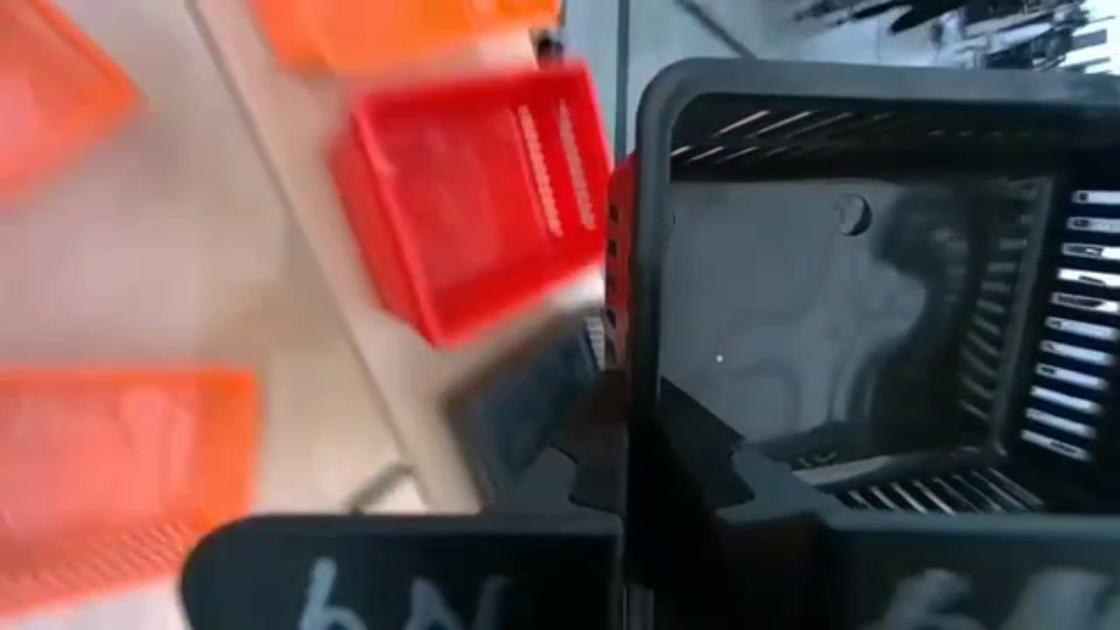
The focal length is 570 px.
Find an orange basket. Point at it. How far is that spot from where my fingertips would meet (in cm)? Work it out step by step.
Where the fingertips would meet: pixel (615, 413), depth ≈ 10.9 cm
Orange basket: pixel (126, 443), depth ≈ 31.9 cm
Forward = object depth - fingertip depth = 31.9 - 10.9 = 21.0 cm
Right of the fingertips ≈ -25.6 cm
Down from the fingertips ≈ 5.4 cm
Total distance = sqrt(forward^2 + right^2 + down^2) = sqrt(21.0^2 + (-25.6)^2 + 5.4^2) = 33.5 cm
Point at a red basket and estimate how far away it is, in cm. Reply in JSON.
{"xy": [473, 168], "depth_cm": 34.4}
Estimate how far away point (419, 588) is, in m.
0.035
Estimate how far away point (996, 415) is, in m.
0.187
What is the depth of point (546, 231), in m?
0.373
